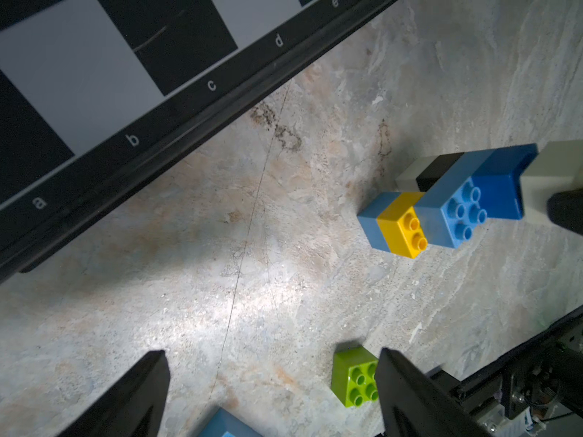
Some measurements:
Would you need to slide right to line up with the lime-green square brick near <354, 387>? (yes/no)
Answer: Yes.
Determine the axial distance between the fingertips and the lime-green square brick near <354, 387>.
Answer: 2.1 inches.
